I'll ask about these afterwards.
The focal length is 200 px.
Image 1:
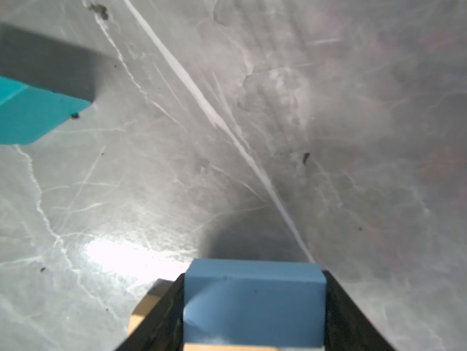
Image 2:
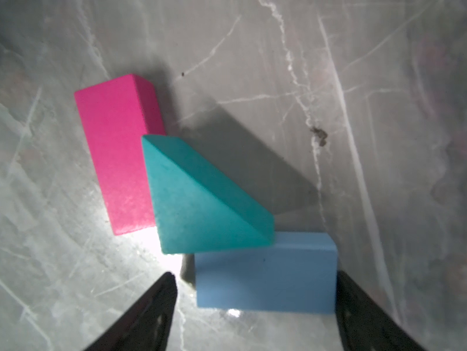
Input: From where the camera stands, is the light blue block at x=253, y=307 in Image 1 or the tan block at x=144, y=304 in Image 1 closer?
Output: The light blue block
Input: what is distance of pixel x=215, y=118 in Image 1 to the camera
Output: 4.0 inches
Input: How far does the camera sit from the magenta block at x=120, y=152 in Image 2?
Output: 3.2 inches
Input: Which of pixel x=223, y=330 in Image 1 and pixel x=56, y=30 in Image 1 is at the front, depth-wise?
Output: Pixel x=223, y=330 in Image 1
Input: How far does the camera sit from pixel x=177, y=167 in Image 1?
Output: 4.2 inches
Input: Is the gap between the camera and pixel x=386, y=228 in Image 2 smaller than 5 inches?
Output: Yep
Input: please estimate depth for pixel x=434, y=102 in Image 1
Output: 3.8 inches
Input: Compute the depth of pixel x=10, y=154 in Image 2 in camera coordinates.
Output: 4.2 inches
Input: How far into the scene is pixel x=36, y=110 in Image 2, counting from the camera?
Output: 4.0 inches
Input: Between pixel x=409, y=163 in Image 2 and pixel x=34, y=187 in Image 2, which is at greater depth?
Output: Pixel x=34, y=187 in Image 2
